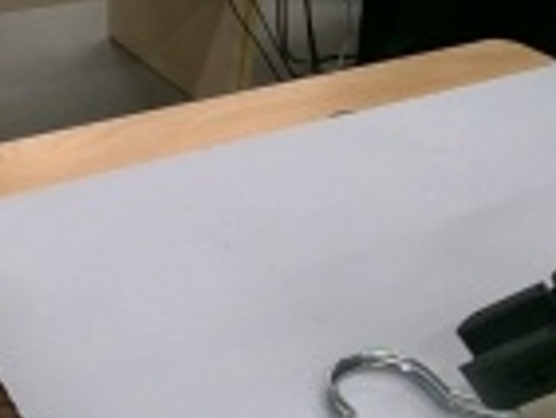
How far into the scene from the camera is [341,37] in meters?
2.163

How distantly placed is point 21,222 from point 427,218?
22.7cm

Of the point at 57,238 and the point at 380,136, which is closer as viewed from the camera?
the point at 57,238

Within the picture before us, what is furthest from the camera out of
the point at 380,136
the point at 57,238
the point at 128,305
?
the point at 380,136

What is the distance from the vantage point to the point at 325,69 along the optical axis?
2085 mm

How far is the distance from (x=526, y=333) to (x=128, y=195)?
0.770ft

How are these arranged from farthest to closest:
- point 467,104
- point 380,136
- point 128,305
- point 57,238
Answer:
point 467,104, point 380,136, point 57,238, point 128,305

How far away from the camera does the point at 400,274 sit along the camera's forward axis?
1.478 feet

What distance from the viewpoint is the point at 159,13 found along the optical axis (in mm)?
2064

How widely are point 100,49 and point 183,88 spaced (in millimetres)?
308

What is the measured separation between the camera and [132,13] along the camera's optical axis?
7.088 ft

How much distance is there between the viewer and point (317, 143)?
0.564 metres

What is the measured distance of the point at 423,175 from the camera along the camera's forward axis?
0.545 meters

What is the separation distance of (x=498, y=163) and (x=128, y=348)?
0.973ft

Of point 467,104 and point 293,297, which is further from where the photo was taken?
point 467,104

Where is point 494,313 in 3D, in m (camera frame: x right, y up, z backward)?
(0.087, -0.043, -0.358)

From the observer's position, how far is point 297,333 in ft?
1.306

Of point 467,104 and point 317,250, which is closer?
point 317,250

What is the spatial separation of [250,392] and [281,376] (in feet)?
0.059

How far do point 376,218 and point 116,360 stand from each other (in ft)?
0.625

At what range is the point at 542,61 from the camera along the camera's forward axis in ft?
2.576

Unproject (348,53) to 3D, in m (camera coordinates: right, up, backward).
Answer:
(0.160, 0.365, -2.137)

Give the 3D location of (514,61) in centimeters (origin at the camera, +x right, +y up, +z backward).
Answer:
(19.6, 12.2, -77.4)
